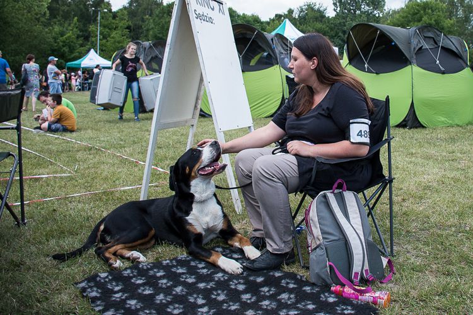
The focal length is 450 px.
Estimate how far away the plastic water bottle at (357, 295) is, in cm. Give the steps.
Opposite edges: (331, 286), (390, 301)
True span: about 32.2 cm
Span in the image = sqrt((390 - 331)^2 + (301 - 286)^2) = 61 px
Depth = focal length * true span / span in the image = 450 * 32.2 / 61 = 237.5 cm
